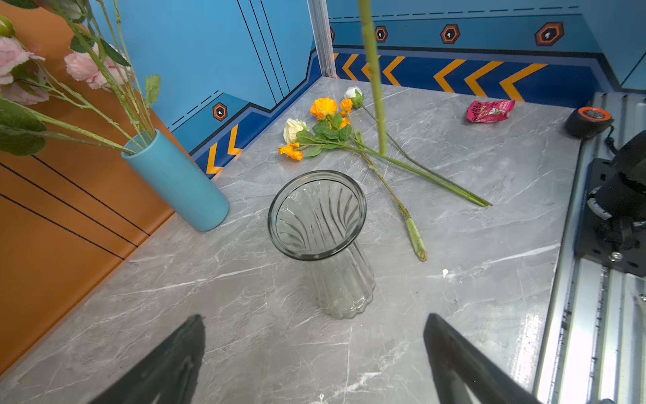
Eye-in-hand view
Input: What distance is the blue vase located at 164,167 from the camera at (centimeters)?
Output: ~40 centimeters.
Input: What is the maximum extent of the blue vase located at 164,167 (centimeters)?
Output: ~20 centimeters.
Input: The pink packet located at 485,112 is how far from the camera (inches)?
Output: ~20 inches.
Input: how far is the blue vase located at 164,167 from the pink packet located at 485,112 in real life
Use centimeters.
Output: ~68 centimeters.
